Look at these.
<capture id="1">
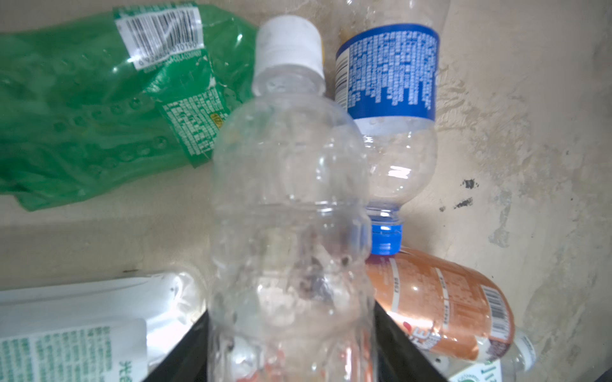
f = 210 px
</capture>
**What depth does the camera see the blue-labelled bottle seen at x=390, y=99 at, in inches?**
about 4.3 inches

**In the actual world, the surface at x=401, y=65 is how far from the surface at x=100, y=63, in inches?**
about 5.1 inches

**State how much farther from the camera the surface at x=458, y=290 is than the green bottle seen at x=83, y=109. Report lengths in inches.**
about 2.0 inches

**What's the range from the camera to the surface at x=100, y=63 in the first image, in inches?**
about 3.2 inches

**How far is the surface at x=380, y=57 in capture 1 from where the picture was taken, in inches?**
about 4.3 inches

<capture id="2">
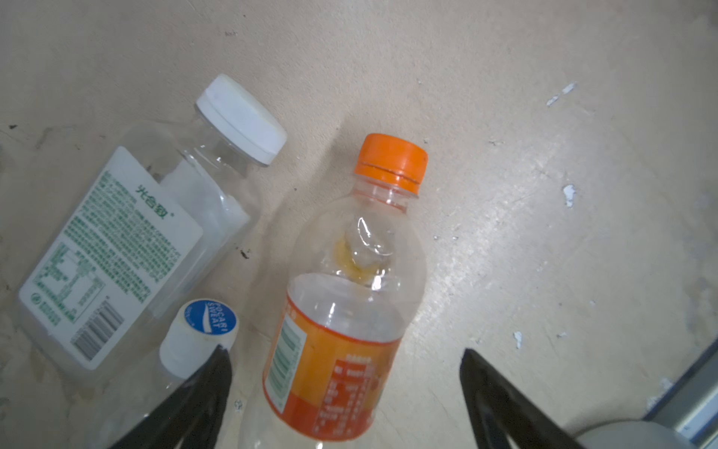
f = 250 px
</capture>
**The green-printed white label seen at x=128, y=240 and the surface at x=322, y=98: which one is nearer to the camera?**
the green-printed white label seen at x=128, y=240

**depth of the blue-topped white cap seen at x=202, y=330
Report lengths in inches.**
about 4.5 inches

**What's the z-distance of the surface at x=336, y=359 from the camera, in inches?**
about 3.6 inches

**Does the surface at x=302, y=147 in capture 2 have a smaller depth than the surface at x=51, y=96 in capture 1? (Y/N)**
N

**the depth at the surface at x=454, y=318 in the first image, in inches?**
about 4.9 inches

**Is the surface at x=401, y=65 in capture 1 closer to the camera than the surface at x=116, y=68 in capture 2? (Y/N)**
Y

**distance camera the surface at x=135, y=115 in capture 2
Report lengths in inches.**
about 6.0 inches

